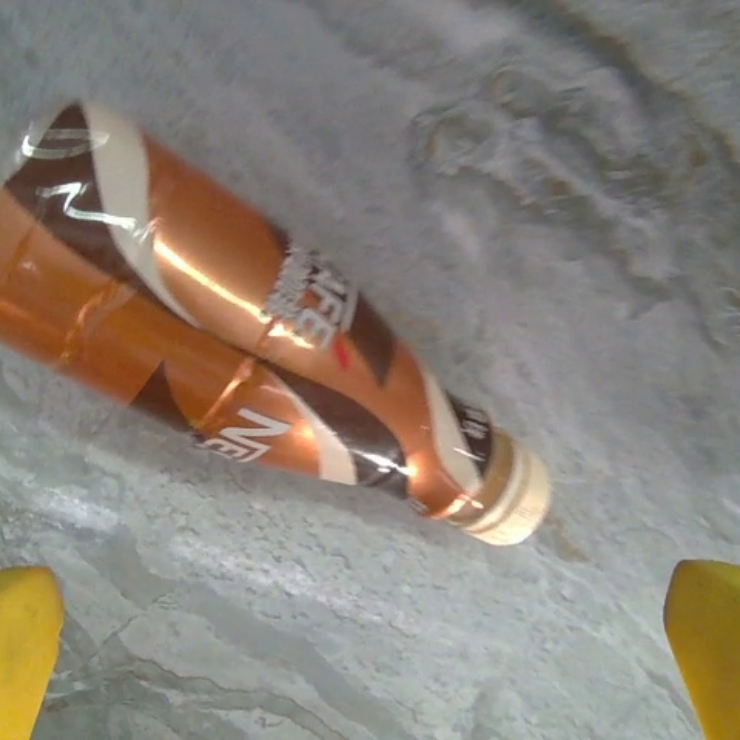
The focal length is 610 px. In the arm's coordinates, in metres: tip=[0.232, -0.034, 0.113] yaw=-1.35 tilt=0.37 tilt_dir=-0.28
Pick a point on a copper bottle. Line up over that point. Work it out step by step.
Copper bottle: pixel (236, 347)
Spot straight below the gripper: (315, 480)
Gap right in the picture ≈ -0.018 m
Gap up in the picture ≈ 0.036 m
Picture right, in the arm's axes = (cos(yaw), sin(yaw)) = (cos(-1.35), sin(-1.35)) = (0.219, -0.976)
Picture up, in the arm's axes = (-sin(yaw), cos(yaw)) = (0.976, 0.219)
Move = gap right × picture right + gap up × picture up = -0.018 × (0.219, -0.976) + 0.036 × (0.976, 0.219) = (0.031, 0.025) m
Target = tip + move = (0.232, -0.034) + (0.031, 0.025) = (0.263, -0.009) m
Length of the move = √(0.031² + 0.025²) = 0.040 m
Lined up before moving (within 0.02 m)? 0.040 ≥ 0.02, so no
